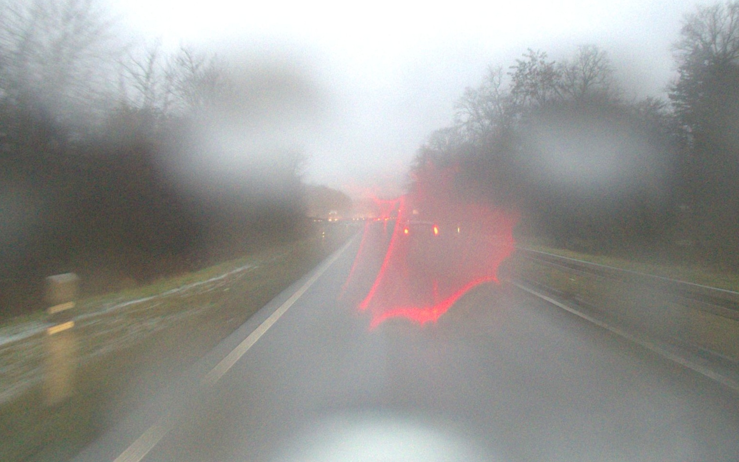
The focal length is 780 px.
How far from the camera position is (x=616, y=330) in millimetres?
11092

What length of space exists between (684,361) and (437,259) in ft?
67.6

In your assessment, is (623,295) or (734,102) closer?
(623,295)

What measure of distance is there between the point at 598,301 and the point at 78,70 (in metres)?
15.2

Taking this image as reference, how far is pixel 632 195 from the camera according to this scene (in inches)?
1633

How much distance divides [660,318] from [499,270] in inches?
496

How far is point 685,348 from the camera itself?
972cm

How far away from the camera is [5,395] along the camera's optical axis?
6860 millimetres

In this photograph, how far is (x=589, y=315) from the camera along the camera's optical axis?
12.9 m

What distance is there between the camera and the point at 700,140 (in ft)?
154

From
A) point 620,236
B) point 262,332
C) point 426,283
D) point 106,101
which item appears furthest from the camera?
point 620,236

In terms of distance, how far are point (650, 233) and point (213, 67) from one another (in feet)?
80.6

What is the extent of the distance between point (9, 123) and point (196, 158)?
769 inches

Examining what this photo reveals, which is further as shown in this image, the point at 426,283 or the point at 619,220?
the point at 619,220

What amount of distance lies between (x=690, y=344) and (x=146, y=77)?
85.4ft

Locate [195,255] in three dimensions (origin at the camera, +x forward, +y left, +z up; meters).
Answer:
(33.77, 7.48, -1.01)

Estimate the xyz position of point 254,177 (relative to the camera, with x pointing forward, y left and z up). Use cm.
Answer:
(5058, 745, 331)

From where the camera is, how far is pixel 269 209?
176 ft

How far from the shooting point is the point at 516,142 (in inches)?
2602

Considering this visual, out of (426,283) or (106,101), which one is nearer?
(106,101)

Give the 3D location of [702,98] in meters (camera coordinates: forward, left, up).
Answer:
(30.06, -13.10, 4.98)

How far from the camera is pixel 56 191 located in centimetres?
2127

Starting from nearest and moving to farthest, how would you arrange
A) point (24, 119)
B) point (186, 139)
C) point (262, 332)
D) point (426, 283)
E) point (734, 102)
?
point (262, 332) → point (24, 119) → point (426, 283) → point (734, 102) → point (186, 139)
